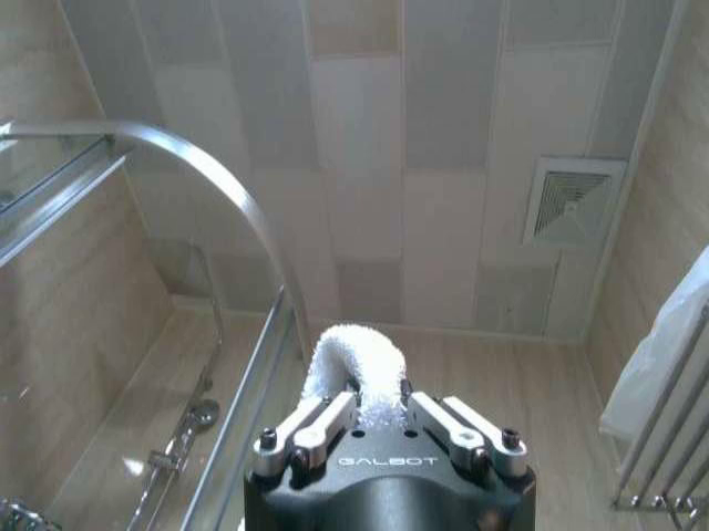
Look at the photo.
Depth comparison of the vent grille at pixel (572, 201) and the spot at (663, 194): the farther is the vent grille at pixel (572, 201).
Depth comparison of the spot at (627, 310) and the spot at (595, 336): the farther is the spot at (595, 336).
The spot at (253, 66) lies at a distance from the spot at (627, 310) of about 1.46 metres.
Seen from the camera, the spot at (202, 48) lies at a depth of 1.29 metres.
